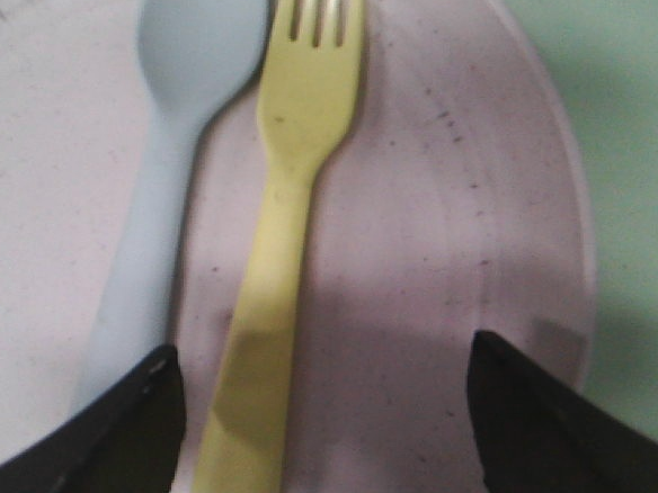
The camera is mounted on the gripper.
The z-distance from the camera to pixel (x=380, y=106) is 15.2 cm.
In the real scene, pixel (x=437, y=92) and pixel (x=347, y=254) are separated by 5.0 cm, point to point.
The vector from pixel (x=612, y=298) to pixel (x=380, y=106) has a length of 8.3 cm.
The range from the camera to pixel (x=401, y=51) is 14.9 cm.
The actual distance between pixel (x=317, y=65) and pixel (x=227, y=435) is close to 9.7 cm.
